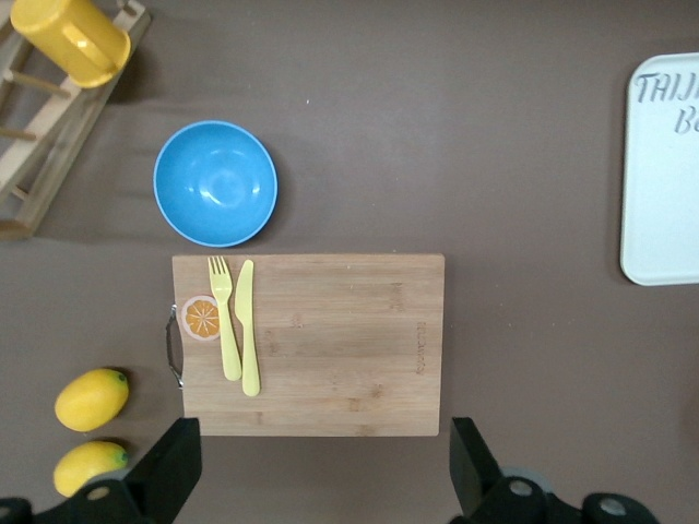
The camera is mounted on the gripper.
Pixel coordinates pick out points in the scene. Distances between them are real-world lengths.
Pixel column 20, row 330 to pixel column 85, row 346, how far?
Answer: 0.085 metres.
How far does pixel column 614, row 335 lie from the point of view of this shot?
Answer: 0.533 metres.
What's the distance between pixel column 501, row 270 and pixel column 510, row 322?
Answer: 0.069 metres.
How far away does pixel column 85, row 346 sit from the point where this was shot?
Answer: 0.541 metres.
